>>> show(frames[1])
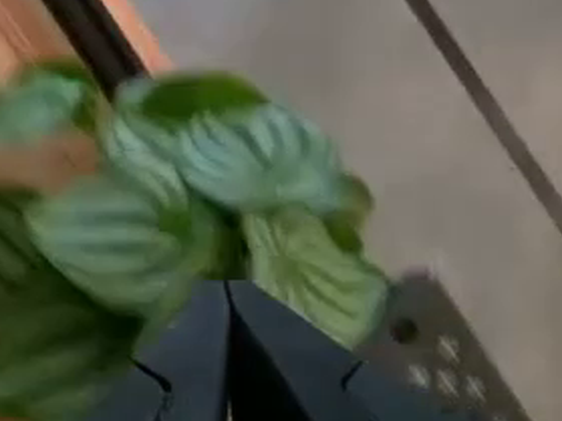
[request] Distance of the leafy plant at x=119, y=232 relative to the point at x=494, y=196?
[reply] Looks like 1.679m.
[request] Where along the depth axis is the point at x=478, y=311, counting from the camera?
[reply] Close to 1.647m.
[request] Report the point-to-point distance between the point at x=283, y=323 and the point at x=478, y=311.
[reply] approx 1.639m
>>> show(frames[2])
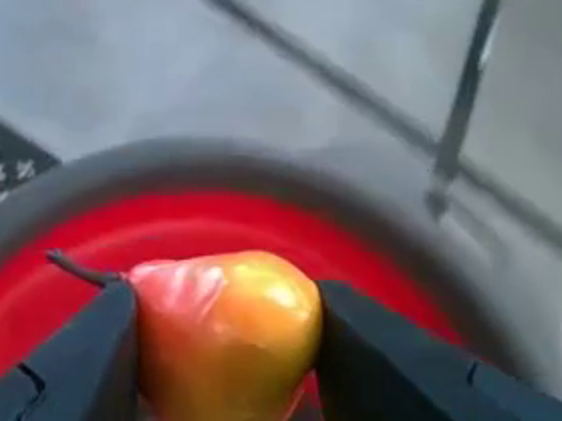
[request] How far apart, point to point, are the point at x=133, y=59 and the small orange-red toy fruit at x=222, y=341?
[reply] I'd say 1.600m.
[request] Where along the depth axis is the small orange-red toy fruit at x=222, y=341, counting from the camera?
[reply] Roughly 0.089m from the viewpoint.
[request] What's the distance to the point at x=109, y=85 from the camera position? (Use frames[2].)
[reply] 1.524m or so.
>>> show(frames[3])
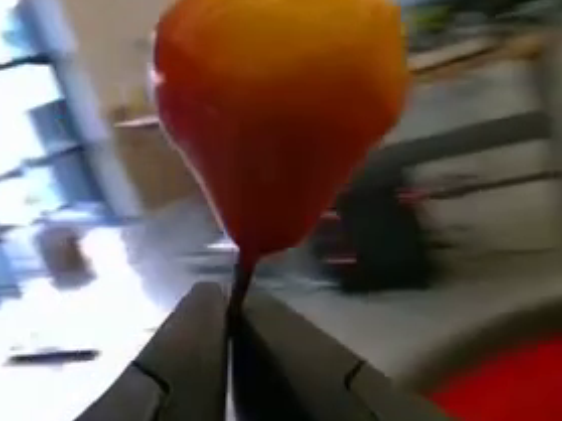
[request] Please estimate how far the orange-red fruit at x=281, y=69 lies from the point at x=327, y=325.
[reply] Roughly 2.753m in a straight line.
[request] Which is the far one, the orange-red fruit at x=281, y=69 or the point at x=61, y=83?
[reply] The point at x=61, y=83 is farther.
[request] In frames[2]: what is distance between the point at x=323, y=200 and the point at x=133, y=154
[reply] Somewhere around 0.063m.
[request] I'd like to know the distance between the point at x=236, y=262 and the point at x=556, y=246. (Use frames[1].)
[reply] Roughly 1.792m.
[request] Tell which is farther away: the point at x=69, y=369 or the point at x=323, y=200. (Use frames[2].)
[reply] The point at x=323, y=200 sits farther back.
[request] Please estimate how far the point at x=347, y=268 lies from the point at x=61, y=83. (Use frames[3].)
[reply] 2.813m
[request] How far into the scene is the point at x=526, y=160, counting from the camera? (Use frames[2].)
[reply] 2.268m or so.
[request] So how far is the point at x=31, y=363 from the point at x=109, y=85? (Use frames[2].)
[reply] Around 1.537m, point to point.
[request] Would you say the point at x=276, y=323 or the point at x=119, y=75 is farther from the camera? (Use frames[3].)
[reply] Looks like the point at x=119, y=75.
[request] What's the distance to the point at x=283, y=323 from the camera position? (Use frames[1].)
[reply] It's 0.088m away.
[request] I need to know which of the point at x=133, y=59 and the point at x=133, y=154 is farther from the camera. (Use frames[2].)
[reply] The point at x=133, y=59 is more distant.
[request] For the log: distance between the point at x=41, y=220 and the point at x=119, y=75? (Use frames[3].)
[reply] Close to 1.309m.
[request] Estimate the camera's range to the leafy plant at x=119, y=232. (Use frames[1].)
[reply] Its depth is about 0.192m.
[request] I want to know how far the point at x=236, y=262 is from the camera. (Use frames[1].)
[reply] Close to 0.197m.
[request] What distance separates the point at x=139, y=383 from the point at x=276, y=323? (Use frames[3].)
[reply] That's roughly 0.024m.
